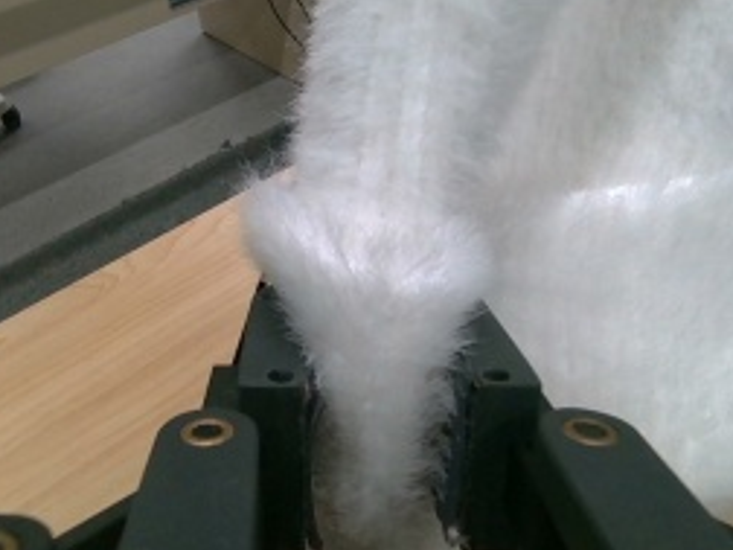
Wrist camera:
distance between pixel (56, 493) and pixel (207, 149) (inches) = 52.8
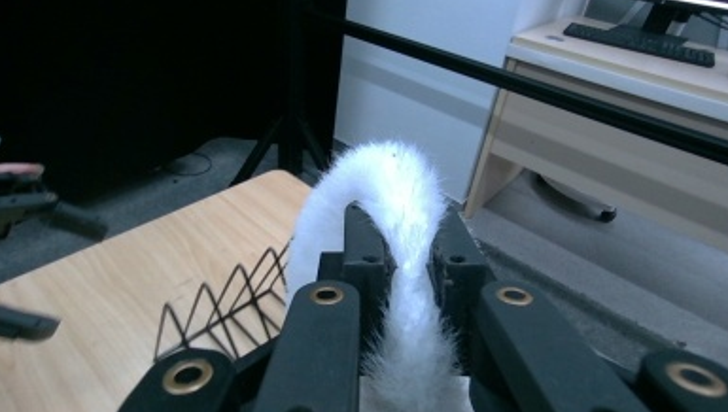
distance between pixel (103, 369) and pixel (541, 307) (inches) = 20.2
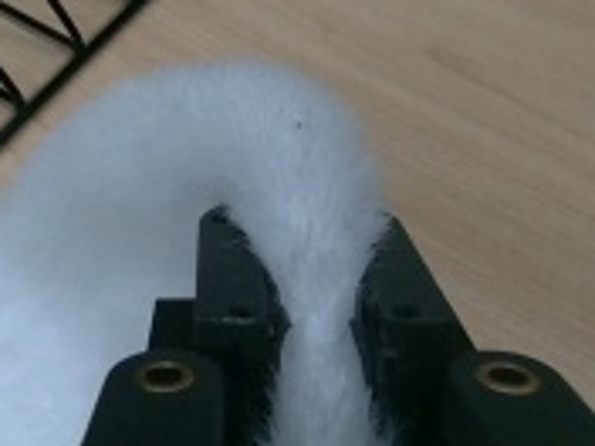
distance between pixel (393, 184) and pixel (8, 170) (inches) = 4.9
